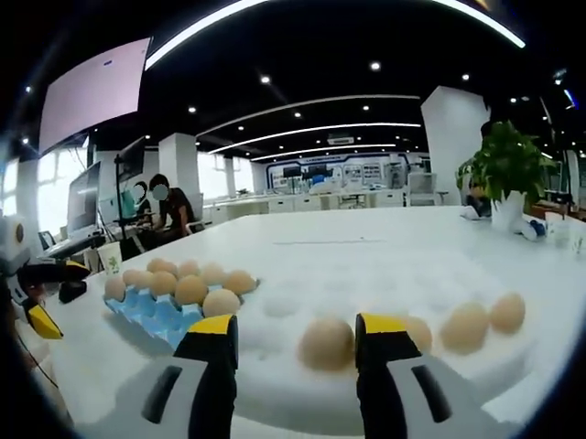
Compute the depth of the white tray at (302, 389) in camera coordinates. Measure in centimeters. Reply in plain English.

It's about 8.5cm away.

The point at (173, 133) is it farther from camera than the point at (237, 234)? Return a boolean.

True

what is distance of the blue egg tray at (151, 313) to the camera
Measure in centimeters. Reply in plain English.

About 16.0cm.

Please report the distance between the lens and the point at (227, 162). Measure in centimeters. Reply in plain English.

Approximately 543.1cm.

Estimate the camera's range to the point at (221, 192). Measure in centimeters. Reply in plain English.

Its depth is about 552.0cm.

Not the pixel distance, the real one: how far is the white tray at (302, 389) from the blue egg tray at (151, 313) (centimeters)? Reply in plain English.

roughly 18.7cm

distance the point at (227, 162) and the point at (173, 133)
Measure in centimeters. Reply in plain English.

The distance is about 211.3cm.

